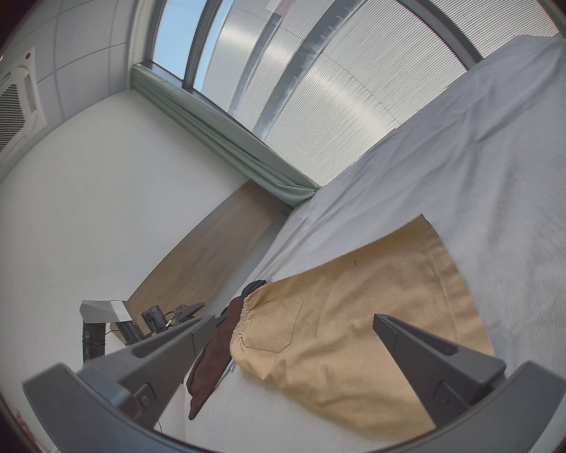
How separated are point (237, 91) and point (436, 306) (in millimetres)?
1566

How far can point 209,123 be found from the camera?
1218 millimetres

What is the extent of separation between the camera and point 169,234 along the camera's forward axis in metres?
1.006

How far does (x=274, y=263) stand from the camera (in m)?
0.736

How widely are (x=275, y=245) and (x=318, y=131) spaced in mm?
803

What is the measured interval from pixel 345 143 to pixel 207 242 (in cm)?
111.8

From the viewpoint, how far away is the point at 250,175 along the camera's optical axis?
133.3 centimetres

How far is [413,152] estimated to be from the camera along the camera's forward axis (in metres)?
0.378

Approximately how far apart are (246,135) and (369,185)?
104.8 centimetres

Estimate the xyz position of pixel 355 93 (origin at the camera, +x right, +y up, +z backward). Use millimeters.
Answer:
(414, 785, -791)

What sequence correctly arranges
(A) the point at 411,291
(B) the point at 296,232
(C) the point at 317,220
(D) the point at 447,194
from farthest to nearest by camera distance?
(B) the point at 296,232
(C) the point at 317,220
(D) the point at 447,194
(A) the point at 411,291

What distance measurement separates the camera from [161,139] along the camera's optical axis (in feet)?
4.091

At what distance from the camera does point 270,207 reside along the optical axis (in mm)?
1414

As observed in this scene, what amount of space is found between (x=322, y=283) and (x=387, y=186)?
0.975 ft

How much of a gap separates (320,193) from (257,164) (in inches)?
22.04

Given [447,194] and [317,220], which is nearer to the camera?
[447,194]

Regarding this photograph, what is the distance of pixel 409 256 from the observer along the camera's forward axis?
0.622ft

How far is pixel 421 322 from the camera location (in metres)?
0.117

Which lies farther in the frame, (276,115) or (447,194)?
(276,115)

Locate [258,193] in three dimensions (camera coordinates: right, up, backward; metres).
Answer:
(-0.207, 0.279, -1.426)

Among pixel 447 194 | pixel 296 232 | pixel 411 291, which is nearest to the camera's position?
pixel 411 291

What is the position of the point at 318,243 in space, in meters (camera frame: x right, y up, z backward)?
(0.109, -0.053, -0.516)

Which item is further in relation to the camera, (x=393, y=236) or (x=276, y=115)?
(x=276, y=115)
